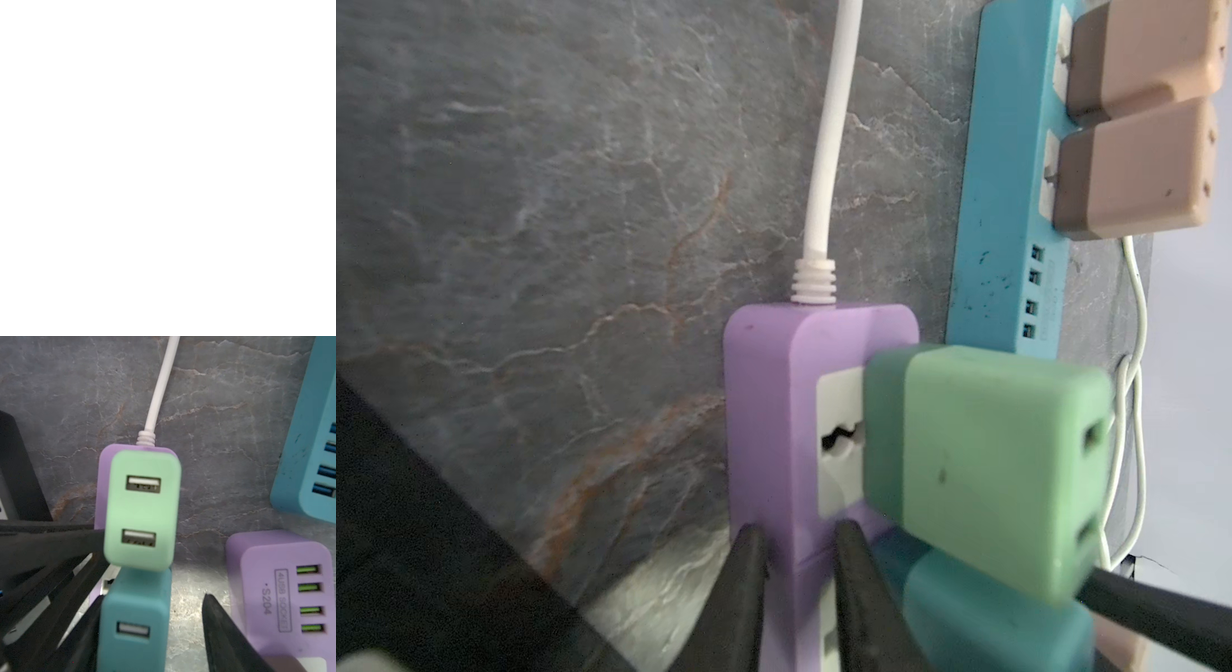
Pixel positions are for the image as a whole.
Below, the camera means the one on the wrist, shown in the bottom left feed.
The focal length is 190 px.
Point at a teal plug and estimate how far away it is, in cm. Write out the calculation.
Pixel: (134, 626)
Opposite edges: (100, 618), (168, 622)
Span in the image = √((168 − 100)² + (622 − 618)²) = 68 px
Actual span ≈ 2.5 cm
Distance = focal length × actual span / span in the image = 190 × 2.5 / 68 = 7.0 cm
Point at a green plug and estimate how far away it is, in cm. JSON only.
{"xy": [142, 510], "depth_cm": 7.5}
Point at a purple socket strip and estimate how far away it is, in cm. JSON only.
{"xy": [102, 487], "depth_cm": 11.0}
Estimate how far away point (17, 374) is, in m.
0.151
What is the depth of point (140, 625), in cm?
7.0
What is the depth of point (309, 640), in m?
0.106
